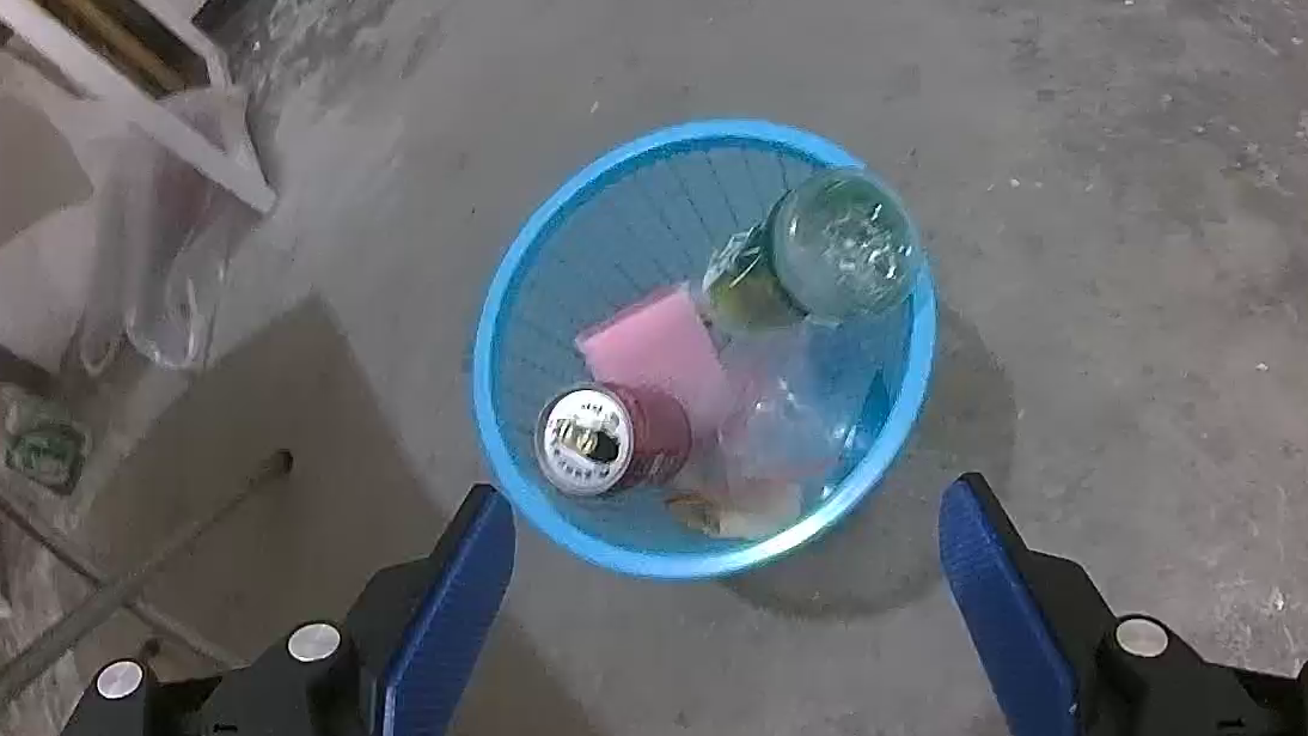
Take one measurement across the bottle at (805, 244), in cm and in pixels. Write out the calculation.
Real span ≈ 6.0 cm
Edge pixels: (792, 189), (824, 323)
Span in the image = √((824 − 792)² + (323 − 189)²) = 138 px
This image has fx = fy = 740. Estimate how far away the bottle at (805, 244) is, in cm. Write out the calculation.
Depth = focal length × real span / span in the image = 740 × 6.0 / 138 = 32.2 cm
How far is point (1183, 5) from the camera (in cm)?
57.6
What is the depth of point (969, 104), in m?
0.602
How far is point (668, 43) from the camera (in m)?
0.739
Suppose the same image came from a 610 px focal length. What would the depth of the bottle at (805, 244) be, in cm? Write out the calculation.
Depth = focal length × real span / span in the image = 610 × 6.0 / 138 = 26.5 cm
